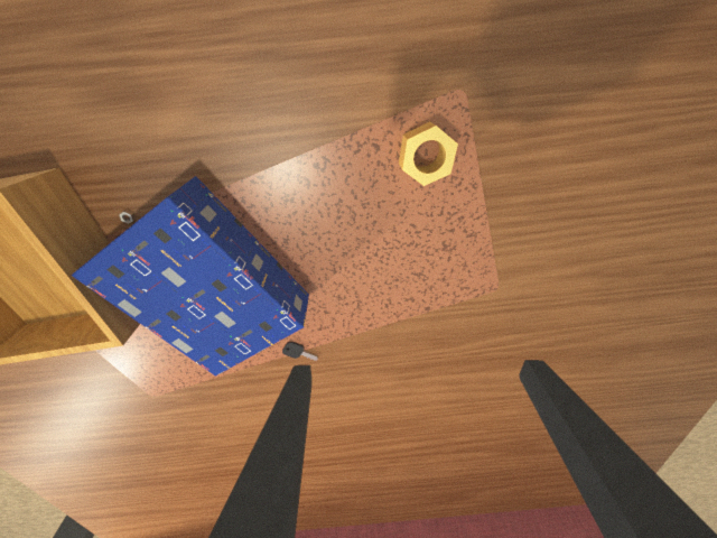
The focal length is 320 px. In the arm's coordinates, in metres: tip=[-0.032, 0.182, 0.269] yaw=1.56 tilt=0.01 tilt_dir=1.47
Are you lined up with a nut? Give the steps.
Nut: pixel (440, 160)
Spot straight below the gripper: (373, 190)
Error right in the picture ≈ 0.052 m
Error up in the picture ≈ 0.028 m
Picture right, in the arm's axes = (cos(yaw), sin(yaw)) = (cos(1.56), sin(1.56)) = (0.011, 1.000)
Picture up, in the arm's axes = (-sin(yaw), cos(yaw)) = (-1.000, 0.011)
Move = error right * picture right + error up * picture up = 0.052 * (0.011, 1.000) + 0.028 * (-1.000, 0.011) = (-0.027, 0.052) m
Goal = tip + move = (-0.032, 0.182) + (-0.027, 0.052) = (-0.059, 0.234) m
Length of the move = sqrt((-0.027)^2 + 0.052^2) = 0.059 m
Lined up (within 0.02 m)? 0.059 >= 0.02, so no
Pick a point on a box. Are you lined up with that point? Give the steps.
Box: pixel (198, 280)
Spot straight below the gripper: (373, 190)
Error right in the picture ≈ -0.144 m
Error up in the picture ≈ -0.054 m
Picture right, in the arm's axes = (cos(yaw), sin(yaw)) = (cos(1.56), sin(1.56)) = (0.011, 1.000)
Picture up, in the arm's axes = (-sin(yaw), cos(yaw)) = (-1.000, 0.011)
Move = error right * picture right + error up * picture up = -0.144 * (0.011, 1.000) + (-0.054) * (-1.000, 0.011) = (0.052, -0.145) m
Goal = tip + move = (-0.032, 0.182) + (0.052, -0.145) = (0.020, 0.037) m
Length of the move = sqrt(0.052^2 + (-0.145)^2) = 0.154 m
Lined up (within 0.02 m)? 0.154 >= 0.02, so no
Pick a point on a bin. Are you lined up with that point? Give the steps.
Bin: pixel (33, 285)
Spot straight below the gripper: (373, 190)
Error right in the picture ≈ -0.330 m
Error up in the picture ≈ -0.086 m
Picture right, in the arm's axes = (cos(yaw), sin(yaw)) = (cos(1.56), sin(1.56)) = (0.011, 1.000)
Picture up, in the arm's axes = (-sin(yaw), cos(yaw)) = (-1.000, 0.011)
Move = error right * picture right + error up * picture up = -0.330 * (0.011, 1.000) + (-0.086) * (-1.000, 0.011) = (0.082, -0.331) m
Goal = tip + move = (-0.032, 0.182) + (0.082, -0.331) = (0.050, -0.149) m
Length of the move = sqrt(0.082^2 + (-0.331)^2) = 0.341 m
Lined up (within 0.02 m)? 0.341 >= 0.02, so no
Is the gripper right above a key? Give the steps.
Key: pixel (297, 351)
Spot straight below the gripper: (373, 190)
Error right in the picture ≈ -0.086 m
Error up in the picture ≈ -0.189 m
Picture right, in the arm's axes = (cos(yaw), sin(yaw)) = (cos(1.56), sin(1.56)) = (0.011, 1.000)
Picture up, in the arm's axes = (-sin(yaw), cos(yaw)) = (-1.000, 0.011)
Move = error right * picture right + error up * picture up = -0.086 * (0.011, 1.000) + (-0.189) * (-1.000, 0.011) = (0.188, -0.088) m
Goal = tip + move = (-0.032, 0.182) + (0.188, -0.088) = (0.156, 0.094) m
Length of the move = sqrt(0.188^2 + (-0.088)^2) = 0.208 m
Lined up (within 0.02 m)? 0.208 >= 0.02, so no
